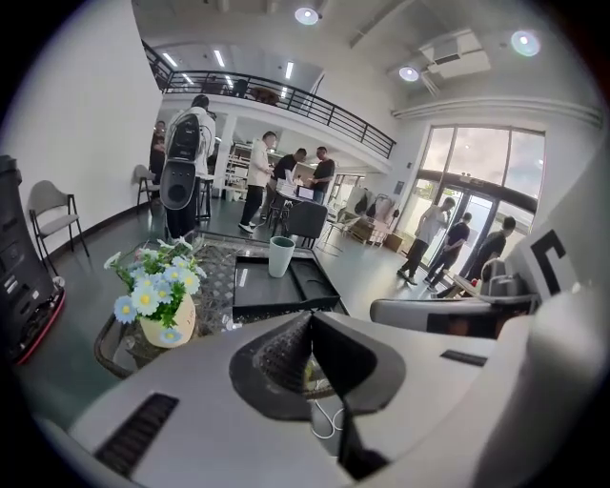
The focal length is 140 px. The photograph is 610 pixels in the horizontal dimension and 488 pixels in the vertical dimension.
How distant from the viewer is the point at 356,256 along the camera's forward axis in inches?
106.70

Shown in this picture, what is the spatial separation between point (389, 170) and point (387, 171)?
7.9 centimetres

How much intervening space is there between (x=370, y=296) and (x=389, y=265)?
5.035 feet

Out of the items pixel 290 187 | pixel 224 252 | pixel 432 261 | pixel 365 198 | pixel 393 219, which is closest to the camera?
pixel 224 252

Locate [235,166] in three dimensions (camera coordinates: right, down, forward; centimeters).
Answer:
(-194.5, -213.3, 348.4)

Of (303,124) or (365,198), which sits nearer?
(303,124)

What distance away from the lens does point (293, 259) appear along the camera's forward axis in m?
0.548

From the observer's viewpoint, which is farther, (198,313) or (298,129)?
(298,129)

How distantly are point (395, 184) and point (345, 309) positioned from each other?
5.072 m

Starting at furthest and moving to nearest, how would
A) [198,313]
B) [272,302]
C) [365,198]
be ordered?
1. [365,198]
2. [272,302]
3. [198,313]

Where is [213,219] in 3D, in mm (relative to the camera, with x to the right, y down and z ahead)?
(-1587, -399, 2190)

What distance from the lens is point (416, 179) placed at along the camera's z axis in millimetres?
3715

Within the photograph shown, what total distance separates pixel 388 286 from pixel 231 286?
229.0 centimetres

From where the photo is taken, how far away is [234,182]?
12.008 feet

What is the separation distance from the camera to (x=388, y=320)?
11.4 centimetres

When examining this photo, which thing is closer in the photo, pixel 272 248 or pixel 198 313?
pixel 198 313

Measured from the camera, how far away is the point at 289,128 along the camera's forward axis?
3.255 metres

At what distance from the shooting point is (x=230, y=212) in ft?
9.081

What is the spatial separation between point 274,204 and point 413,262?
275.9 cm

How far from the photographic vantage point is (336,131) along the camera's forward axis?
11.408 feet

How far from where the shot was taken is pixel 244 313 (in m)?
0.307

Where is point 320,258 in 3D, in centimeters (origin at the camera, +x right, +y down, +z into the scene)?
(22.3, 24.1, 216.3)

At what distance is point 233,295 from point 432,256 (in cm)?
461.3
